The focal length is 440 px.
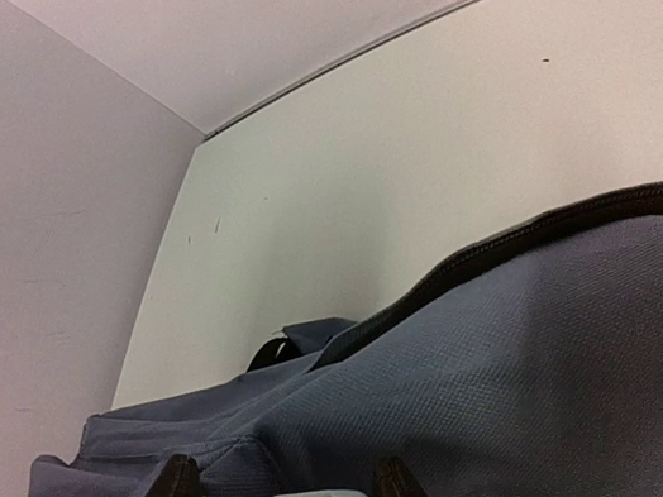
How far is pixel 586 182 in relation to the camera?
0.24 metres

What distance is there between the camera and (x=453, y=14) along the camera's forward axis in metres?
0.40

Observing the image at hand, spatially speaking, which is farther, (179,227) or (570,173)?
(179,227)

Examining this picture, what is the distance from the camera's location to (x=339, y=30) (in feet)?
1.67

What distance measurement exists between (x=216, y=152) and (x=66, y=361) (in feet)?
1.22

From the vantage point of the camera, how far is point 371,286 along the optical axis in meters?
0.32

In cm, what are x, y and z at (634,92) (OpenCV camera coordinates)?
(20.9, -10.6, 23.8)

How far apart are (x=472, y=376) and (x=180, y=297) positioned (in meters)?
0.47

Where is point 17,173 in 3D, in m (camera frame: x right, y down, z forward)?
(-0.422, -0.104, 0.476)

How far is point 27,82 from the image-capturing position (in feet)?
1.62

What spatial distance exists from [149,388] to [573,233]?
1.597 ft

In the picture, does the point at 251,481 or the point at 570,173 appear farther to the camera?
the point at 570,173

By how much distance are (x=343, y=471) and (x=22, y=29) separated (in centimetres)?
72.5

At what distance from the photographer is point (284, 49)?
1.807 ft

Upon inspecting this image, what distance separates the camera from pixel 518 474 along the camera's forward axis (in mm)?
87

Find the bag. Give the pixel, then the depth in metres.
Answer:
(516,382), 0.089 metres

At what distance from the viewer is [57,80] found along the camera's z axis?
0.53 metres

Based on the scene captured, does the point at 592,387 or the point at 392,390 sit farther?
the point at 392,390
